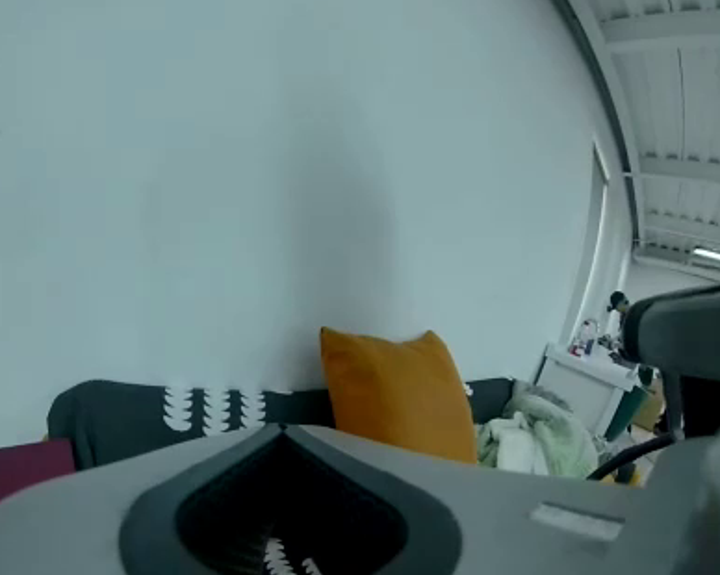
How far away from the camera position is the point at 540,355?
4.750 feet

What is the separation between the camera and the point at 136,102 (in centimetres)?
27.6

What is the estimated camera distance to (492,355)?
41.08 inches

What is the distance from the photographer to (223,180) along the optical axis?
0.384 metres

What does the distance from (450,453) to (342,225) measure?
1.588 ft

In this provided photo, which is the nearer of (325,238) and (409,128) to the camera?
(325,238)

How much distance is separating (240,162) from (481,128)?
69.0cm

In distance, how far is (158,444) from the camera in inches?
12.86

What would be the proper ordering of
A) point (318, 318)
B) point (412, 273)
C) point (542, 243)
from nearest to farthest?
1. point (318, 318)
2. point (412, 273)
3. point (542, 243)

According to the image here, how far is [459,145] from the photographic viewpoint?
697mm

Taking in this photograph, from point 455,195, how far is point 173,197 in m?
0.649

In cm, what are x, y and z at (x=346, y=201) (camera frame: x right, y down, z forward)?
(-2.3, -16.5, 52.7)

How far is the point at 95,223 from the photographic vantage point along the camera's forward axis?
278 mm

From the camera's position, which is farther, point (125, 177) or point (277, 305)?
point (277, 305)

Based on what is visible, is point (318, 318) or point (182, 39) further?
point (318, 318)

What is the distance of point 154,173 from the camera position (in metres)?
0.318

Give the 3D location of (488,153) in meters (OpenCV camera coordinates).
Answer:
(0.390, -0.385, 0.784)

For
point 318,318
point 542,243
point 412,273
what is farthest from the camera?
point 542,243

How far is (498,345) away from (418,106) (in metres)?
0.862

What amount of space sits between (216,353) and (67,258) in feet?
0.942

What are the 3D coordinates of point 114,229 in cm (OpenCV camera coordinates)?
(-34.5, -8.9, 29.7)

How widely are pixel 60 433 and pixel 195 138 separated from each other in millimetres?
511

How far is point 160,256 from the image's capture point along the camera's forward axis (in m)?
0.348
